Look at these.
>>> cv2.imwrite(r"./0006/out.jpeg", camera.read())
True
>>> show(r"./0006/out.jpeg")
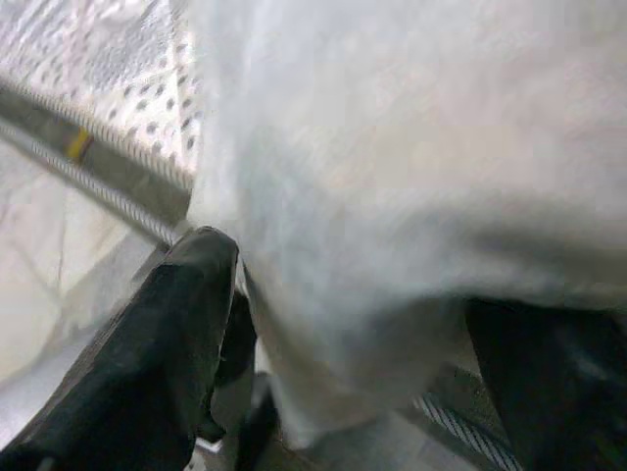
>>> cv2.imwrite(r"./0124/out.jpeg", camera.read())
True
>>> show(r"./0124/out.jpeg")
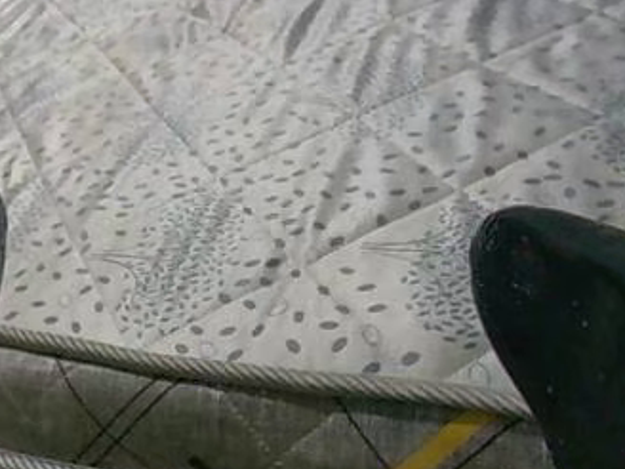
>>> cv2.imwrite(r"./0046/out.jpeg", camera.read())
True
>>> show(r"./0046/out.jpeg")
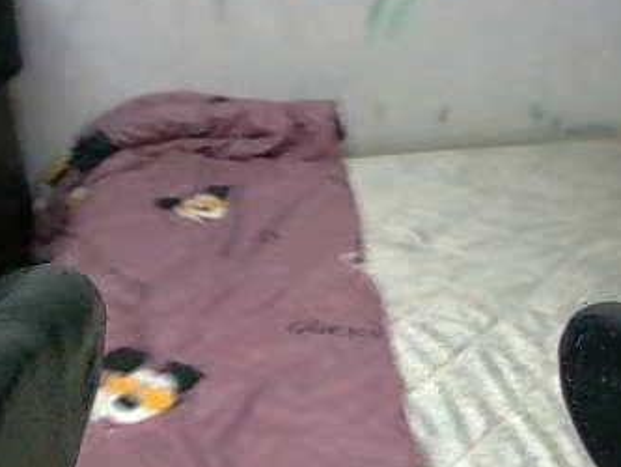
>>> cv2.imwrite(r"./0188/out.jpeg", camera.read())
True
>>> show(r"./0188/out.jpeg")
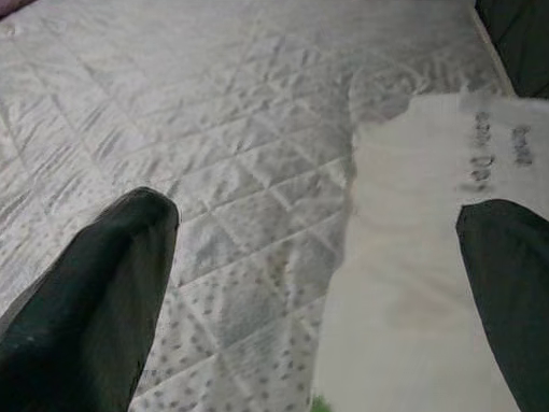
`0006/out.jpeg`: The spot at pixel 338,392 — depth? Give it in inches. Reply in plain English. The distance between the lens and the spot at pixel 338,392 is 4.1 inches.
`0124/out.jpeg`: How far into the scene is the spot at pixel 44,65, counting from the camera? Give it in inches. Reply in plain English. The depth of the spot at pixel 44,65 is 26.9 inches.
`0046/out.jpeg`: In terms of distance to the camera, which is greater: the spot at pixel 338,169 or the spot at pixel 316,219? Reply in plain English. Of the spot at pixel 338,169 and the spot at pixel 316,219, the more distant from the viewpoint is the spot at pixel 338,169.
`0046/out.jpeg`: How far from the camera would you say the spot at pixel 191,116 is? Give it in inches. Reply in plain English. The spot at pixel 191,116 sits 52.9 inches from the camera.
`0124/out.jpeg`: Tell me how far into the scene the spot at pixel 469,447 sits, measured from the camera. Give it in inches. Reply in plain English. From where the picture was taken, the spot at pixel 469,447 is about 13.2 inches away.
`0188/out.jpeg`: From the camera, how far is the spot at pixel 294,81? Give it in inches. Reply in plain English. In camera coordinates, the spot at pixel 294,81 has a depth of 35.5 inches.
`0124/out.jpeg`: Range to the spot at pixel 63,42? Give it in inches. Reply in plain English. The image puts the spot at pixel 63,42 at a depth of 28.3 inches.
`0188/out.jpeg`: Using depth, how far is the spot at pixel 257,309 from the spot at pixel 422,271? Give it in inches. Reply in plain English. The vector from the spot at pixel 257,309 to the spot at pixel 422,271 has a length of 8.4 inches.
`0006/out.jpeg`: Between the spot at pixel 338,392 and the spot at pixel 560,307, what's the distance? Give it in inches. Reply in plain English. The actual distance between the spot at pixel 338,392 and the spot at pixel 560,307 is close to 2.5 inches.
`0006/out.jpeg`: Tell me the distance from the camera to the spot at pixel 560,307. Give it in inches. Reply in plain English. The camera depth at the spot at pixel 560,307 is 2.3 inches.
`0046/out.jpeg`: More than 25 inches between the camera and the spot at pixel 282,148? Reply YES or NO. YES
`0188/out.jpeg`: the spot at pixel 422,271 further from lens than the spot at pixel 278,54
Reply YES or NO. NO
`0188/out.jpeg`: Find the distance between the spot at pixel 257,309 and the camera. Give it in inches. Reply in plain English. Looking through the camera, the spot at pixel 257,309 is about 20.3 inches away.
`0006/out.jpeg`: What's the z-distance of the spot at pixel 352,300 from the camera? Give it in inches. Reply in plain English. Looking through the camera, the spot at pixel 352,300 is about 2.7 inches away.
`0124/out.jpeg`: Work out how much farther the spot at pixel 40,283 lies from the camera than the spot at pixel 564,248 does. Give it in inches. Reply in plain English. Seen from the camera, the spot at pixel 40,283 lies further off than the spot at pixel 564,248 by about 13.9 inches.
